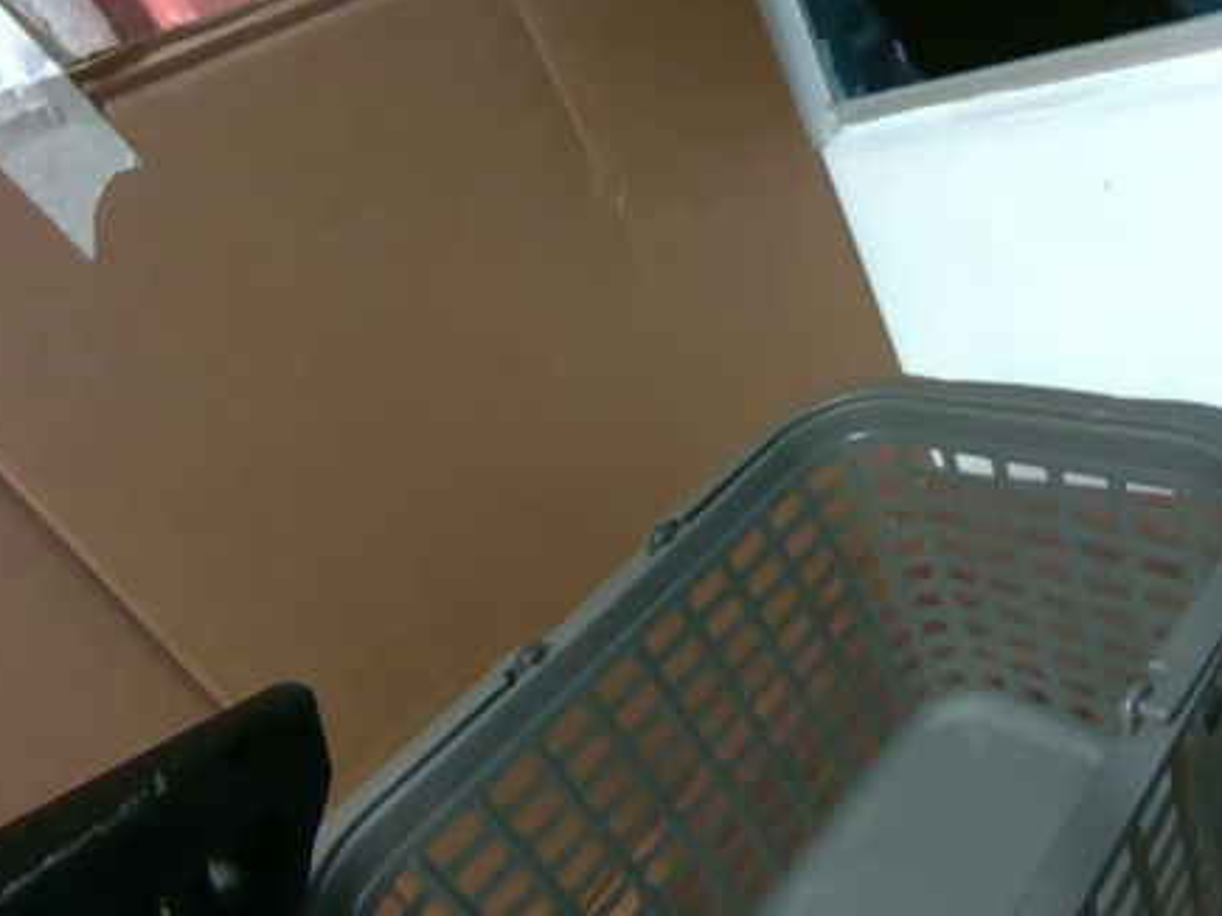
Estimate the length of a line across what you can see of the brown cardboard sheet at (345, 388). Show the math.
Physical size ≈ 59.2 cm
Opposite edges: (43, 518), (823, 183)
Size in pixels = √((823 - 43)² + (518 - 183)²) = 849 px
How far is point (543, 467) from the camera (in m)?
0.61
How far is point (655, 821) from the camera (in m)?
0.50
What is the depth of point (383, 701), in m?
0.55
